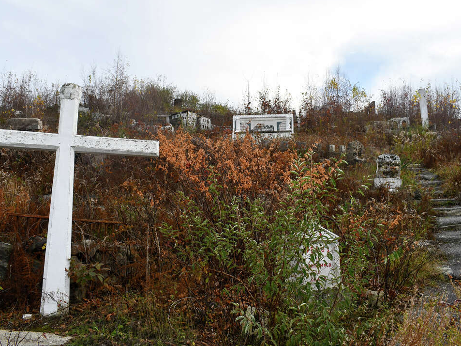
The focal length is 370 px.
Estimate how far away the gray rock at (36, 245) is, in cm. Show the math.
Opposite edges: (29, 246), (45, 246)
True size ≈ 18.2 cm
Size in the image = 45 - 29 = 16 px
Depth = focal length · true size / size in the image = 370 · 18.2 / 16 = 420.9 cm
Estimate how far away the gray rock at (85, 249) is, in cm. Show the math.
Opposite edges: (71, 248), (99, 248)
True size ≈ 29.3 cm
Size in the image = 99 - 71 = 28 px
Depth = focal length · true size / size in the image = 370 · 29.3 / 28 = 387.2 cm
